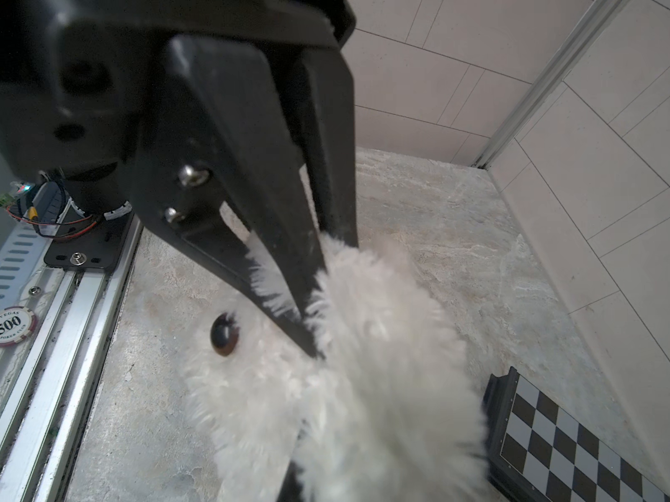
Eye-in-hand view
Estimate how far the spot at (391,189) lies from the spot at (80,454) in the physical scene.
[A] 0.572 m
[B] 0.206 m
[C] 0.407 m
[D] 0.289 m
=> A
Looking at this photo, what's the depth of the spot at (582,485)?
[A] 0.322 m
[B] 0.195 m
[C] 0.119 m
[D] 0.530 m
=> A
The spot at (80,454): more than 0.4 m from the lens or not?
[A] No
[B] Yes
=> A
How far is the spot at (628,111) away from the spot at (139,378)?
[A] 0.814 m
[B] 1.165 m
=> A
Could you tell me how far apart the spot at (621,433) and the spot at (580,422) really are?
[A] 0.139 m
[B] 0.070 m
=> B
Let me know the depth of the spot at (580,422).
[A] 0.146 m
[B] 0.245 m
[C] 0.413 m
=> C
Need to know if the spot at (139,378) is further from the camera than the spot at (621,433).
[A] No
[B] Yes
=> A
